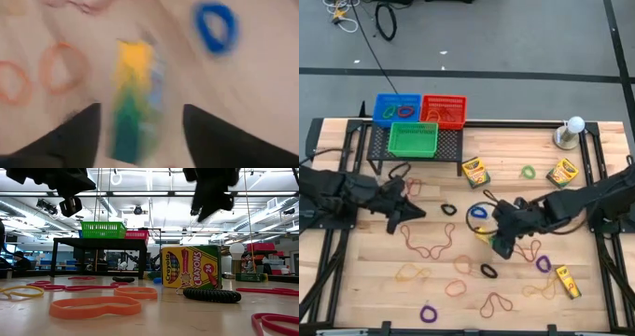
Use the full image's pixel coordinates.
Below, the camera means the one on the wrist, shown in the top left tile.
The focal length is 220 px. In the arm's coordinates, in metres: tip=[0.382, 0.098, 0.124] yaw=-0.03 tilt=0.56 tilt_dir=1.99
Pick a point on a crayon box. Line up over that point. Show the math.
Crayon box: at (137, 100)
Where the gripper would land: (167, 109)
Error right in the image ≈ -0.015 m
Error up in the image ≈ 0.008 m
Image right, in the arm's axes = (cos(yaw), sin(yaw)) = (cos(-0.03), sin(-0.03)) = (1.000, -0.030)
Image up, in the arm's axes = (-sin(yaw), cos(yaw)) = (0.030, 1.000)
Move = error right * image right + error up * image up = -0.015 * (1.000, -0.030) + 0.008 * (0.030, 1.000) = (-0.015, 0.008) m
New position = tip + move = (0.382, 0.098) + (-0.015, 0.008) = (0.367, 0.106) m
Length of the move = sqrt((-0.015)^2 + 0.008^2) = 0.017 m
Lined up before the move (within 0.02 m)? 0.017 < 0.02, so yes
